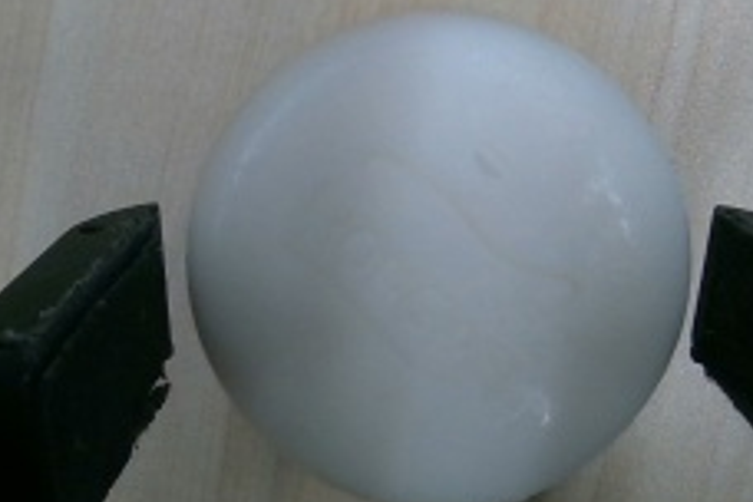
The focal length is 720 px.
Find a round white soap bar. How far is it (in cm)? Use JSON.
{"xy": [440, 242], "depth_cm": 8.7}
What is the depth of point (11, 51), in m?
0.12
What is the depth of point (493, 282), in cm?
8.7
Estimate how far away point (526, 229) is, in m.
0.09
